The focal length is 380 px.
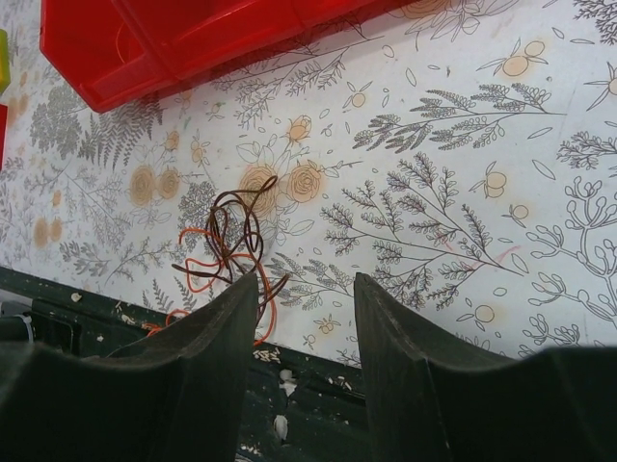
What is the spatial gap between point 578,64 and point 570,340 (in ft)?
0.430

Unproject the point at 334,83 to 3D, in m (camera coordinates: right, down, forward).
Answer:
(0.017, -0.102, 0.253)

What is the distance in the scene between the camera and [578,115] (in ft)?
0.583

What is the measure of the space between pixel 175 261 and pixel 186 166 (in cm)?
8.4

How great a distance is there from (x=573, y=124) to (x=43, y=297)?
0.560m

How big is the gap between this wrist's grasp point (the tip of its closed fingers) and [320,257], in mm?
101

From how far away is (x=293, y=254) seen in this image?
10.30 inches

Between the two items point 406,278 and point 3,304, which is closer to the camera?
point 406,278

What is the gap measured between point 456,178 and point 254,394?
20.4cm

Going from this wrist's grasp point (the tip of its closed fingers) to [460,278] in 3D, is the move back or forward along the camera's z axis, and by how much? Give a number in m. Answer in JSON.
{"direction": "forward", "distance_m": 0.053}

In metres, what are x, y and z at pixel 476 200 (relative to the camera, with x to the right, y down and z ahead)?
(0.089, -0.018, 0.200)

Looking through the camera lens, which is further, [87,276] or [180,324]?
[87,276]

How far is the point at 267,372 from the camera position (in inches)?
10.79

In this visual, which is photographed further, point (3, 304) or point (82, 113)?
point (3, 304)

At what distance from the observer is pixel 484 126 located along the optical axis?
0.657 feet

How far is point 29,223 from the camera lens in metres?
0.495

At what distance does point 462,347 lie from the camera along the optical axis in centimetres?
7.8

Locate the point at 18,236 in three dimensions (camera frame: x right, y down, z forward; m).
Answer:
(-0.397, 0.001, 0.512)

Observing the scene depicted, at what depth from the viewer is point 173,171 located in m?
0.339

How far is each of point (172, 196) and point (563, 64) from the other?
295mm

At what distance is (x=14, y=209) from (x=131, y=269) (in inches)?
11.69

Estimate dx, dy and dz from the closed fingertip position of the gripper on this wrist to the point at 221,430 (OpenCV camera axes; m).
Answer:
(-0.019, 0.026, -0.062)

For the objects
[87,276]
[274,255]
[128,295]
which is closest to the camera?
[274,255]

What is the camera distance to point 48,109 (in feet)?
1.599

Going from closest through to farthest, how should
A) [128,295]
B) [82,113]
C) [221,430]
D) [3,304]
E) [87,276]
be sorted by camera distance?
1. [221,430]
2. [128,295]
3. [87,276]
4. [82,113]
5. [3,304]

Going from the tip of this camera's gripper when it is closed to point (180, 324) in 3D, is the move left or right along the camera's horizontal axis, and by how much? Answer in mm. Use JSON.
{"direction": "left", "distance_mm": 30}

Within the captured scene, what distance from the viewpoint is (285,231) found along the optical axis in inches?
10.50
